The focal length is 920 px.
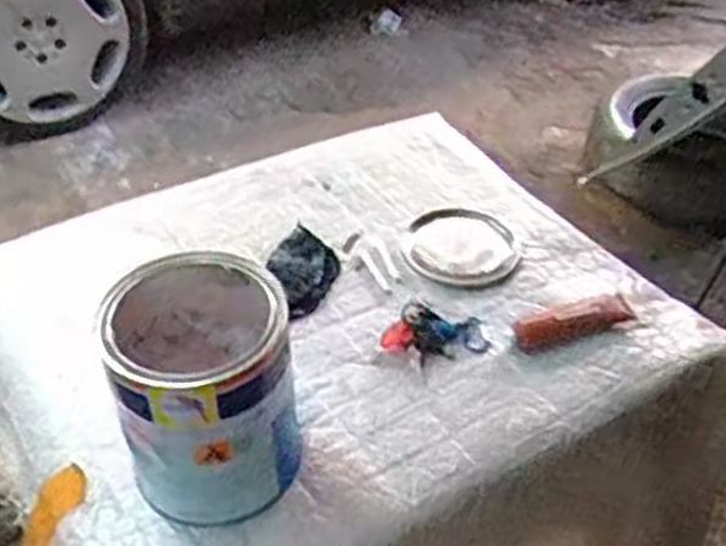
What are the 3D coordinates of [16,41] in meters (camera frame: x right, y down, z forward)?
(-0.992, -0.663, 2.655)

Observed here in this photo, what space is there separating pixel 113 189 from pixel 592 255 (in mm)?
1750

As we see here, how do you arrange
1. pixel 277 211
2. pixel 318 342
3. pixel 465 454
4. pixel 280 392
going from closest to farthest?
pixel 280 392, pixel 465 454, pixel 318 342, pixel 277 211

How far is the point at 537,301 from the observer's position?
1.110 m

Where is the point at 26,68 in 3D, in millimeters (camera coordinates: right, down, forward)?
(-988, -601, 2720)

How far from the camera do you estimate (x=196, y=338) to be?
901 millimetres

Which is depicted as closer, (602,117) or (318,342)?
(318,342)

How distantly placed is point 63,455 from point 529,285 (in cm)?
57.7

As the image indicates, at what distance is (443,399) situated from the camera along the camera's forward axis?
0.986 metres

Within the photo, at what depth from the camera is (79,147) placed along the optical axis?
2.674m

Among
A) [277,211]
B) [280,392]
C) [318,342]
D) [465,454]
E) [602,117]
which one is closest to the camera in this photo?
[280,392]

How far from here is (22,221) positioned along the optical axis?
2.448m

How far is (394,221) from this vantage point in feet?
3.991

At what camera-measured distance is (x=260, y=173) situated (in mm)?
1297

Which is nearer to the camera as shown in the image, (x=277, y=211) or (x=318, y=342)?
(x=318, y=342)

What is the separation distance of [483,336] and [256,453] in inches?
12.89

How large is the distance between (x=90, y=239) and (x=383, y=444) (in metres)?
0.492

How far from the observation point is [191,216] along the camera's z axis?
3.981 feet

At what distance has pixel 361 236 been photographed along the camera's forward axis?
1192 millimetres

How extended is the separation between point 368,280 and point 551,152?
1.751 metres

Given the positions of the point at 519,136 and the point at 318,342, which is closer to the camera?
the point at 318,342

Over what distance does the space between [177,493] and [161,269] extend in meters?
0.210

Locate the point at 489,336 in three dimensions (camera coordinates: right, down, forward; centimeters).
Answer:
(14.7, 7.4, 106.0)
